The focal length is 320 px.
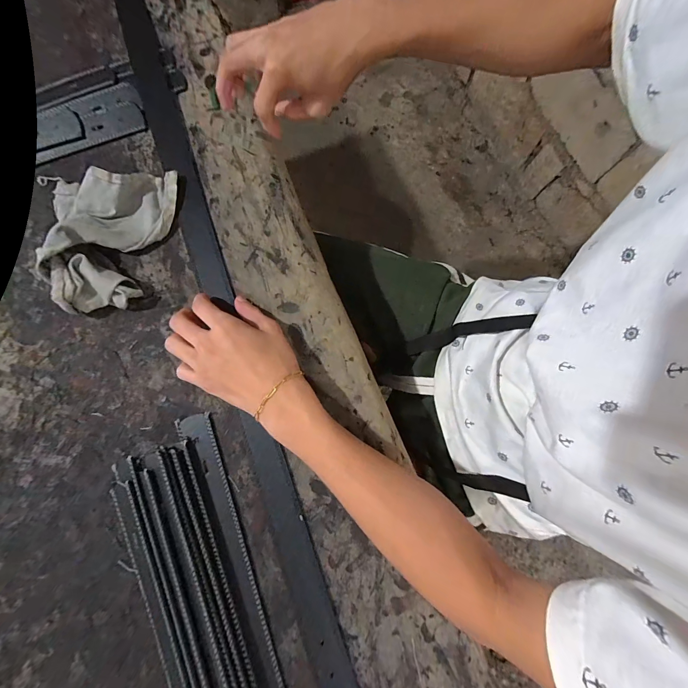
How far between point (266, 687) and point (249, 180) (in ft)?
1.617

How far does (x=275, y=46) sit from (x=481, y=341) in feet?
1.205

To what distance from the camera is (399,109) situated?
1.337 metres

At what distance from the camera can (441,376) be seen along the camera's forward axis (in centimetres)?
43.4

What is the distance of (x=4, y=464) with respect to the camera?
1.035 ft

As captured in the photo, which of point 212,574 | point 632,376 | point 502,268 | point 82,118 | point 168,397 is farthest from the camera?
point 502,268

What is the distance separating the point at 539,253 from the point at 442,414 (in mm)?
1102

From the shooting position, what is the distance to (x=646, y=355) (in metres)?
0.225

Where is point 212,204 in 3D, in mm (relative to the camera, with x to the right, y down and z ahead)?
(-150, -160, 367)

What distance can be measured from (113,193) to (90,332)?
0.487 ft

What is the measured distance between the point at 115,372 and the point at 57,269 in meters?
0.111

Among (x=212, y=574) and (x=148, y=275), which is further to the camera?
(x=148, y=275)

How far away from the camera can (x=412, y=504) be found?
0.263 metres

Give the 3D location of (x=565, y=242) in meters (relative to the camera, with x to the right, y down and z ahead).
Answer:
(0.809, -0.371, 1.177)

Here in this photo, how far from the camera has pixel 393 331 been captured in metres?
0.558

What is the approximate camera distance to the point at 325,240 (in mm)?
556

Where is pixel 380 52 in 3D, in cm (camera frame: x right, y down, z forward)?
(3.3, -26.2, 28.9)

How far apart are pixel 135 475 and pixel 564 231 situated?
1416mm

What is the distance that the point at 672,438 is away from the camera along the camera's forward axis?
0.180m

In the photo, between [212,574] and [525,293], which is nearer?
[212,574]

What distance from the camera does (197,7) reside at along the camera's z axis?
1.361 feet

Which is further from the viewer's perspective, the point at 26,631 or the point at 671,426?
the point at 26,631

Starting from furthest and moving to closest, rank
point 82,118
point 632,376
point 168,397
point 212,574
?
point 82,118
point 168,397
point 212,574
point 632,376
